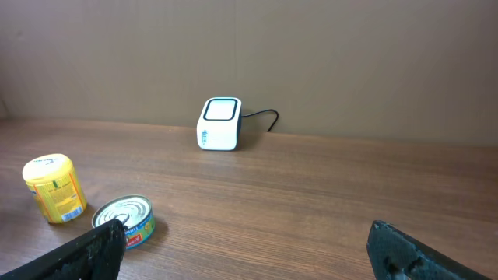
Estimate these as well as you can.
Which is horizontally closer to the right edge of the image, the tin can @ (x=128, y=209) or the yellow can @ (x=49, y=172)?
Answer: the tin can
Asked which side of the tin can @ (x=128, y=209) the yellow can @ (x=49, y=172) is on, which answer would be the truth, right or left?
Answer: left
